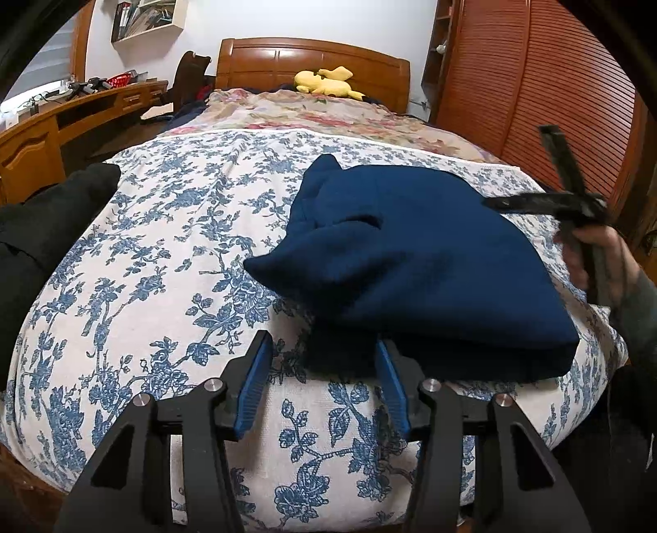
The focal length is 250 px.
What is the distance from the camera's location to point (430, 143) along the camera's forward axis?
2.694 ft

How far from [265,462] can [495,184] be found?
77.3cm

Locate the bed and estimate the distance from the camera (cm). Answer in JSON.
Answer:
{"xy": [173, 254], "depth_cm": 19.0}

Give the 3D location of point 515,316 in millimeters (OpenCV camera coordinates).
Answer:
(98, 20, 99)

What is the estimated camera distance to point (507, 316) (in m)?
0.10

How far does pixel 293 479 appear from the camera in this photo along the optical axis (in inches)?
3.20

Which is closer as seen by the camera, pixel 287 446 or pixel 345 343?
pixel 287 446

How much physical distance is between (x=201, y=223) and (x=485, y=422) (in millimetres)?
267

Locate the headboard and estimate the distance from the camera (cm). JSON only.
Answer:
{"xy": [267, 62], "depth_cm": 119.7}

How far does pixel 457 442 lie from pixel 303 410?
0.07m

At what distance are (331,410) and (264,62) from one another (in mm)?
1876

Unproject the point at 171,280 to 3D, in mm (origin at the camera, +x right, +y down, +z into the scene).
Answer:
(-110, 2, 164)

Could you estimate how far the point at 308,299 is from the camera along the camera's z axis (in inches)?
4.30

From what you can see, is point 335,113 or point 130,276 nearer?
point 130,276

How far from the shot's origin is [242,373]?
0.279 ft

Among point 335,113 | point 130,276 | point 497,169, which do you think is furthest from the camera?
point 335,113

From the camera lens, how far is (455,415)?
0.06m

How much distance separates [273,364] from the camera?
12.1 centimetres

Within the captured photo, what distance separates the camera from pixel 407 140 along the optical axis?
768 mm
